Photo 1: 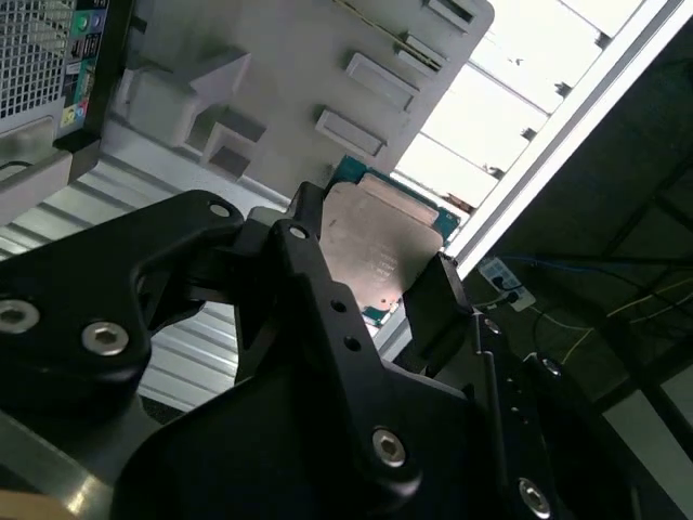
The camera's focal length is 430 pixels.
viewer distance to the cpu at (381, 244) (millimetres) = 149
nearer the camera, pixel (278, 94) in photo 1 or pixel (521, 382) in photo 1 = pixel (521, 382) in photo 1
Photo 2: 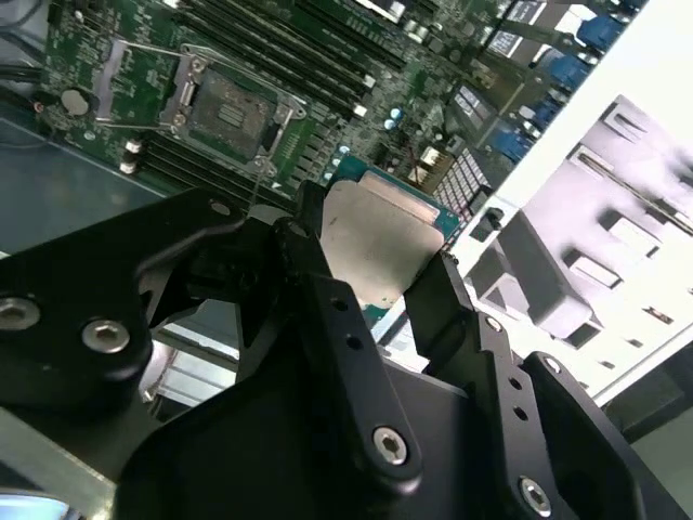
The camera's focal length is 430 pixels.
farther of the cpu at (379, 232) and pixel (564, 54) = pixel (564, 54)
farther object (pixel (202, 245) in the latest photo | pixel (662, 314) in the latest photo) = pixel (662, 314) in the latest photo
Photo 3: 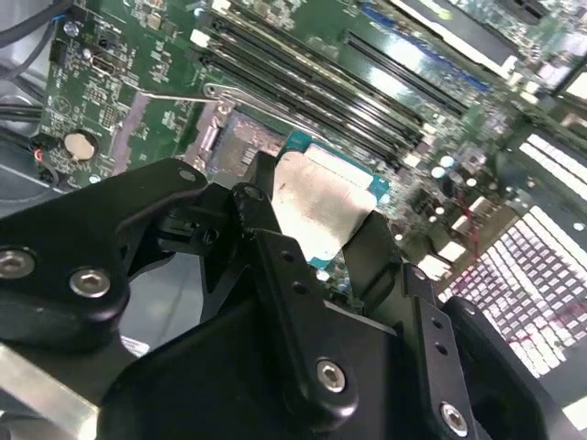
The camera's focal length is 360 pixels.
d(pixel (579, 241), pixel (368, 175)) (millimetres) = 135
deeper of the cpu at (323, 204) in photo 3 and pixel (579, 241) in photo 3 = pixel (579, 241) in photo 3
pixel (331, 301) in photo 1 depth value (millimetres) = 89
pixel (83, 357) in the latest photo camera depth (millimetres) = 60
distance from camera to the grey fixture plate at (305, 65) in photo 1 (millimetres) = 324
